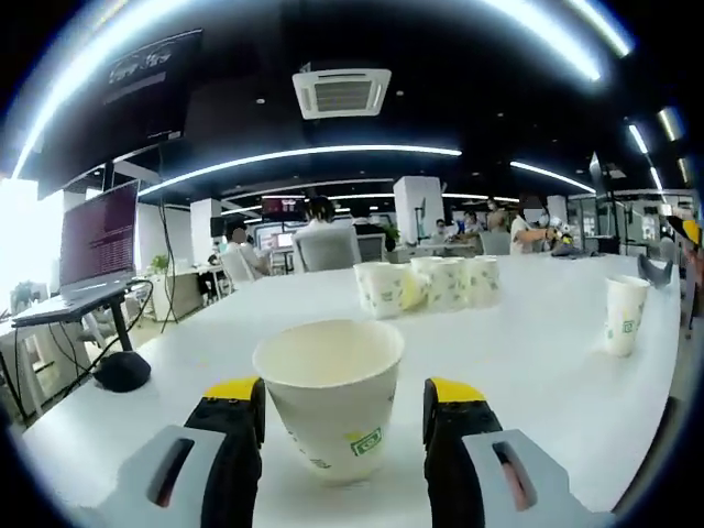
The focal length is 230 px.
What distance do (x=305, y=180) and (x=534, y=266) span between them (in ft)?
16.921

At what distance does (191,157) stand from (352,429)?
15.289 ft

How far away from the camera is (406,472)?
100mm

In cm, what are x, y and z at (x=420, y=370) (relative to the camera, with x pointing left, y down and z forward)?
(-7.2, 9.6, 21.7)

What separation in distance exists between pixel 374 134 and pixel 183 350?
12.815 ft

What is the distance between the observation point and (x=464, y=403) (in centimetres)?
7.4

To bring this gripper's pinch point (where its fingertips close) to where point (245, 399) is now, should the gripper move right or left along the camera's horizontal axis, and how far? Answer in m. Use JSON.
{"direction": "left", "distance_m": 0.041}

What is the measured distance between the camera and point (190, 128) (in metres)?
2.253

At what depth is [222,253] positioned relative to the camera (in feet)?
6.185

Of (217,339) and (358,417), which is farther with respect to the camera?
(217,339)

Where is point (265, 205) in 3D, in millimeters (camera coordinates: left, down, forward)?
(1049, -880, 2692)

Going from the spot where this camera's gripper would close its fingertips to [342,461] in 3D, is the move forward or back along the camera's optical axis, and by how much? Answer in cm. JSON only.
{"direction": "back", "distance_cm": 3.2}

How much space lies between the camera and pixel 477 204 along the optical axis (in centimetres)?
508.4

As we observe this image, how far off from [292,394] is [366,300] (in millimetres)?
342

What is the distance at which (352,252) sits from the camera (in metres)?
1.505

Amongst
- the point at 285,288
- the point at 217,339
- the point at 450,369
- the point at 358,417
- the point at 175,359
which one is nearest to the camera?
the point at 358,417

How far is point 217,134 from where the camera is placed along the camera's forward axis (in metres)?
2.668

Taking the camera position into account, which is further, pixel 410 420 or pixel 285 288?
pixel 285 288

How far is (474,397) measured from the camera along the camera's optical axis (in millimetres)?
77

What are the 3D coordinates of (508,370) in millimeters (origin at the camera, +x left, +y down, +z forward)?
(-159, 94, 180)

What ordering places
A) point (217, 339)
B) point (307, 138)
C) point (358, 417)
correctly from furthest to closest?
point (307, 138)
point (217, 339)
point (358, 417)

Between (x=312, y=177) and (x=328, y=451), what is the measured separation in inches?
217.57

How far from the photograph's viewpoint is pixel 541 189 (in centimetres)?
394.9

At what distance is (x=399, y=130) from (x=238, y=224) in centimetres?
280.6

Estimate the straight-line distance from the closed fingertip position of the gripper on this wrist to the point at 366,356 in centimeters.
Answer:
1.6

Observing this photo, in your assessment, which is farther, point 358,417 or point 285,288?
point 285,288

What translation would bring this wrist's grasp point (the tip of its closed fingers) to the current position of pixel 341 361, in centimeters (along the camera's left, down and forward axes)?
(0.3, 0.3, 1.4)
